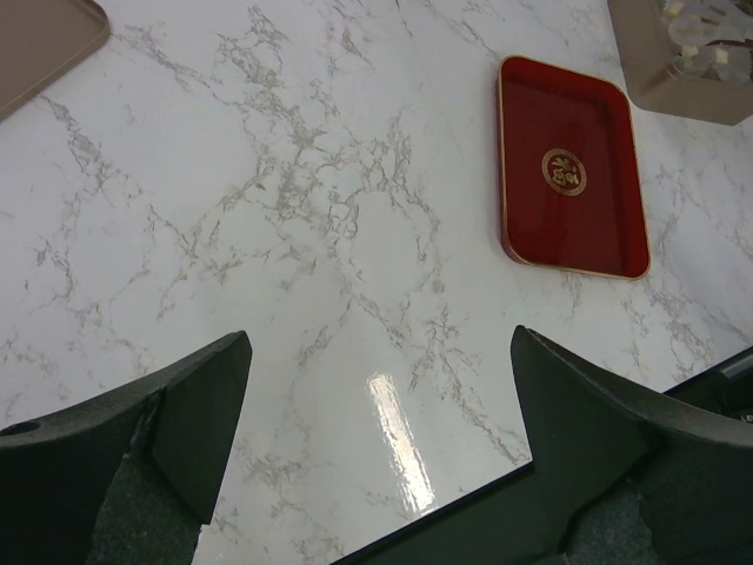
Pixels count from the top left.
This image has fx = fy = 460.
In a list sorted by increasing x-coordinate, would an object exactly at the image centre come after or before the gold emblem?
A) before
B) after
A
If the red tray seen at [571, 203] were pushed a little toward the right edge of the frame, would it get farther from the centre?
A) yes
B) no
A
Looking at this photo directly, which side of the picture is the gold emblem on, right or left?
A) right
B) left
A
